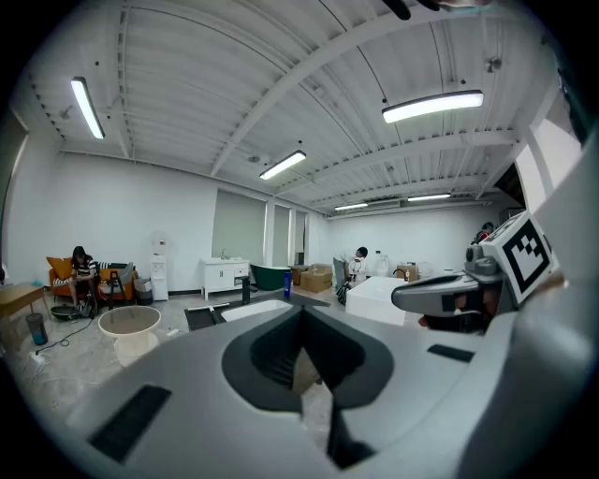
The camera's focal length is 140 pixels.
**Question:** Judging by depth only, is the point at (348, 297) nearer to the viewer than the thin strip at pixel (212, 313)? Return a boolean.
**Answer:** false

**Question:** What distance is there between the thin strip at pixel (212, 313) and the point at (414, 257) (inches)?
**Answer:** ~209.8 inches

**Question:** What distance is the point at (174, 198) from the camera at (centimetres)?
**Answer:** ~227.9 centimetres

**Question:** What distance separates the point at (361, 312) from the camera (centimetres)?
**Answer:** ~160.2 centimetres

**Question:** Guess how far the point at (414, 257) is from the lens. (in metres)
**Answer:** ~3.897 metres

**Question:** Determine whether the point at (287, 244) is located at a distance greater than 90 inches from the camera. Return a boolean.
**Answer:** true

